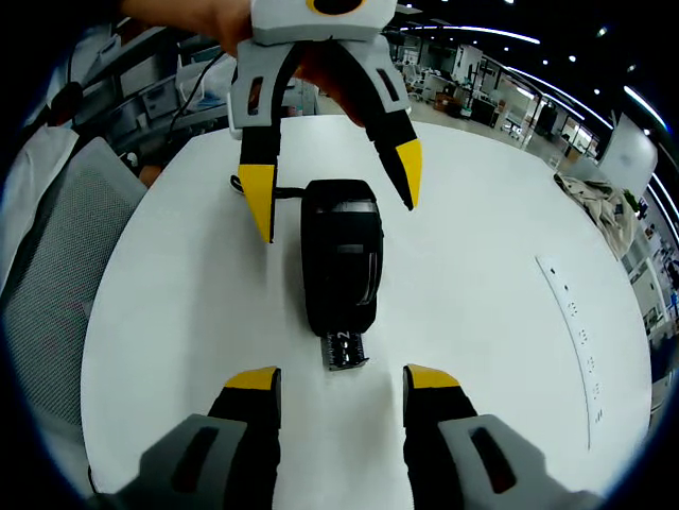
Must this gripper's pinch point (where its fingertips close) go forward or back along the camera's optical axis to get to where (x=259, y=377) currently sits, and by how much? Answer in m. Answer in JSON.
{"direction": "back", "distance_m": 0.038}

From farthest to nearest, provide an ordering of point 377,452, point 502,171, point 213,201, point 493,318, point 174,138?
1. point 174,138
2. point 502,171
3. point 213,201
4. point 493,318
5. point 377,452

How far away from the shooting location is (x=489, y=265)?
0.205 metres

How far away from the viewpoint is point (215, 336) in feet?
0.480

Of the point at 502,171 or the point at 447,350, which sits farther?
the point at 502,171

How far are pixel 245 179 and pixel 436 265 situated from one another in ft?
0.573

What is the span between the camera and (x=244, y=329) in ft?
0.500

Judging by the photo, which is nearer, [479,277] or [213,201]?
[479,277]

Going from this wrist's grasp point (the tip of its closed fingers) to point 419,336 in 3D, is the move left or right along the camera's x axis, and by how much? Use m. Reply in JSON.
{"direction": "right", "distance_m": 0.054}

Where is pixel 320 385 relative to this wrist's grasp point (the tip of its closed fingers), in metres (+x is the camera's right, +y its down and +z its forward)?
(-0.019, 0.020, 0.008)

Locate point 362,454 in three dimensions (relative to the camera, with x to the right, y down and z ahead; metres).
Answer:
(0.012, 0.124, 0.105)

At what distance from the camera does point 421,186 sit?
0.278 meters

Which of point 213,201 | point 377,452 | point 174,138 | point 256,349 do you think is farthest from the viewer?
point 174,138

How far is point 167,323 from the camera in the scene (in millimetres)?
145

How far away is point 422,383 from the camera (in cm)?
8.4

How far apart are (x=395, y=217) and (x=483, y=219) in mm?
128

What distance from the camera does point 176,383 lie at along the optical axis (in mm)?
118

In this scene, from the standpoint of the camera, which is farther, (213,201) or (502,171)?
(502,171)

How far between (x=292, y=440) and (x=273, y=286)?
0.391 ft

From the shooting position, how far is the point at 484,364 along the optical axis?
14.2 centimetres

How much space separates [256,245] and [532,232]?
1.224 ft

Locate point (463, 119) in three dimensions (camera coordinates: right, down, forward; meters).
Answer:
(2.311, -2.749, 3.249)

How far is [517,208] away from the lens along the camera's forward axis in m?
0.282

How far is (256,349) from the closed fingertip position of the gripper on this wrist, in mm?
69

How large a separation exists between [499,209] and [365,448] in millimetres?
336

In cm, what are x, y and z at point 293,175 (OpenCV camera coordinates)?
(-6.6, -11.3, 27.5)

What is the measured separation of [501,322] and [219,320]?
9.61 inches
